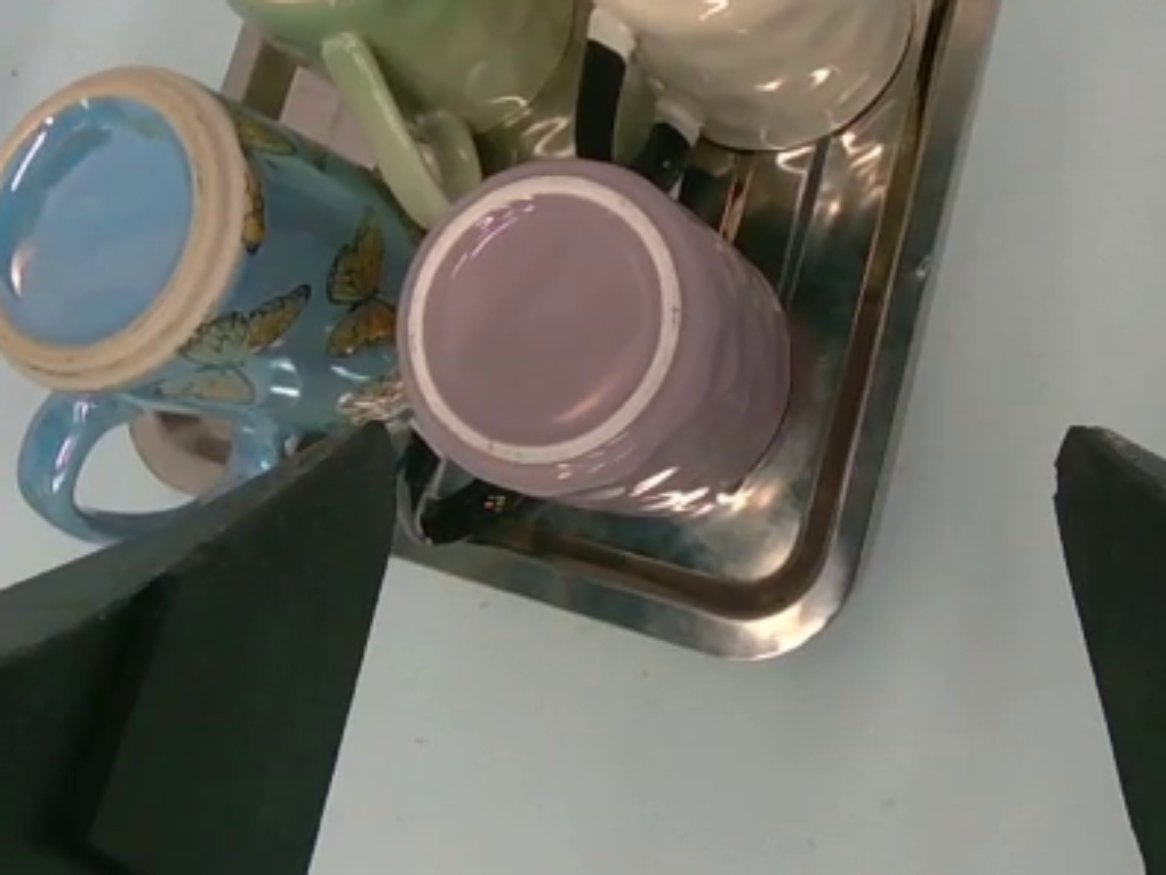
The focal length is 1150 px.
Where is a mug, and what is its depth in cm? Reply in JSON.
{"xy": [174, 253], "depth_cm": 27.0}
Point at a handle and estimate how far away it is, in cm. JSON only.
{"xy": [63, 430], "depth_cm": 29.2}
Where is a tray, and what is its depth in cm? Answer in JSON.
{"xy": [841, 215], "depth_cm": 34.7}
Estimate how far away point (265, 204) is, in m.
0.279
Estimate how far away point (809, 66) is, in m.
0.308
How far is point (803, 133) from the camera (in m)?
0.343
